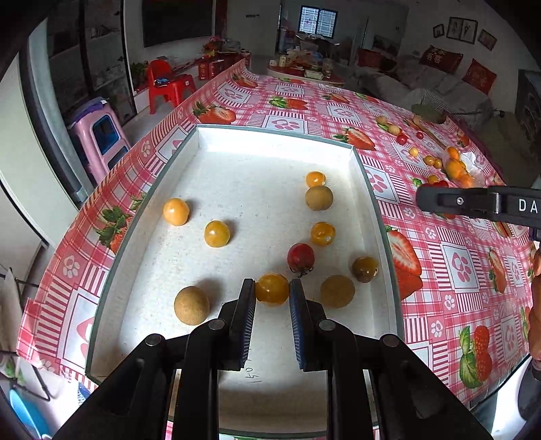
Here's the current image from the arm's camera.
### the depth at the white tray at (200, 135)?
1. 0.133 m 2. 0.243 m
2

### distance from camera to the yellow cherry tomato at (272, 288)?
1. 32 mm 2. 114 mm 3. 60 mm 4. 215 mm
2

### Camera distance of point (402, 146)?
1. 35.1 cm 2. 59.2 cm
1

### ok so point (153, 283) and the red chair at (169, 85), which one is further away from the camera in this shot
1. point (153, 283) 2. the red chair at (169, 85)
2

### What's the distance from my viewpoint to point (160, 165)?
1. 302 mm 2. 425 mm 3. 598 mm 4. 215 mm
4

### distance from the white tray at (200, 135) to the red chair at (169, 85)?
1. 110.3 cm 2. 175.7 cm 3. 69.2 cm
2

